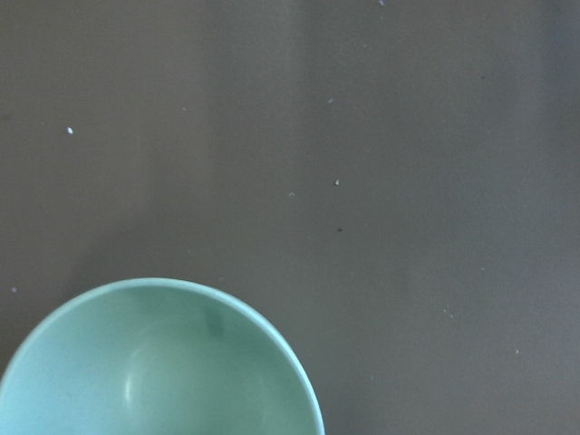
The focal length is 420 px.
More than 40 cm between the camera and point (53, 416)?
no

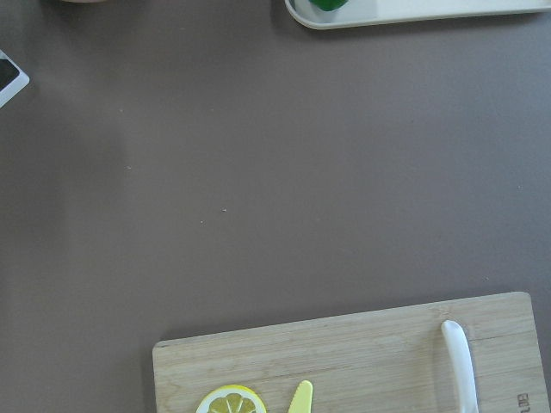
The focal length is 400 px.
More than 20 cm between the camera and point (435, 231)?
yes

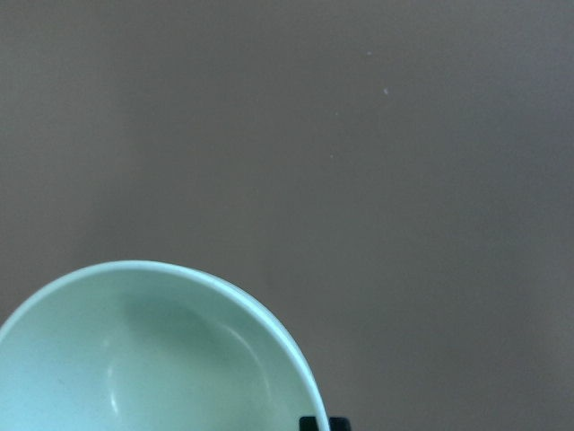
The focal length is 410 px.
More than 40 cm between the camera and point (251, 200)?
no

